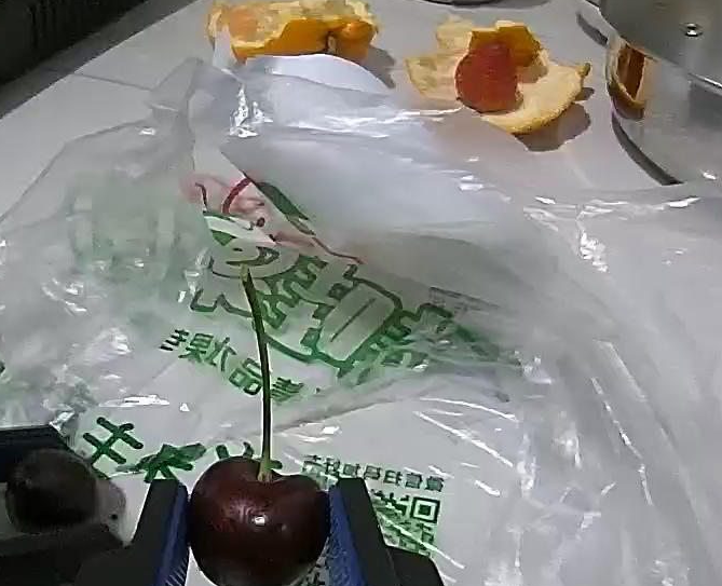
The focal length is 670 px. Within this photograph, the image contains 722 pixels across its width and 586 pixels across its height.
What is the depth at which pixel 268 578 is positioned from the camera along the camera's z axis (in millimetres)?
110

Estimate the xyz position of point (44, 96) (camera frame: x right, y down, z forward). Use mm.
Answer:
(-207, -135, 395)

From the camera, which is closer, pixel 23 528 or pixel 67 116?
pixel 23 528

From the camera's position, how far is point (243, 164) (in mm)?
179

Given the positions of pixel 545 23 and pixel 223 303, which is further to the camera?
pixel 545 23

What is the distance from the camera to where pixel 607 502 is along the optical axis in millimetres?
163

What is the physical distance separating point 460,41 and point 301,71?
0.761 feet

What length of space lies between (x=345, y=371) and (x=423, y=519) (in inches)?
2.25

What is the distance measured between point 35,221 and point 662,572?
22.7cm

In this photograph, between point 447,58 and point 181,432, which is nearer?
point 181,432

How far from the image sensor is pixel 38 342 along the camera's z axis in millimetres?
222

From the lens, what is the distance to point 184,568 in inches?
4.24

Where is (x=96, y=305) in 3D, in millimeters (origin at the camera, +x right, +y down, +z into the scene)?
(-95, 4, 227)

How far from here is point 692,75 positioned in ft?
0.821

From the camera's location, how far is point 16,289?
221mm

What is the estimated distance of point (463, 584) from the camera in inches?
6.32

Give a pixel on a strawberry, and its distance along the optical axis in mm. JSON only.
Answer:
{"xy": [487, 77], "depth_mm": 318}

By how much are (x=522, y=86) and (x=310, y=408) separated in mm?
210

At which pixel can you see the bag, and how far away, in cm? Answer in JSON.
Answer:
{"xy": [589, 373], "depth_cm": 17.2}
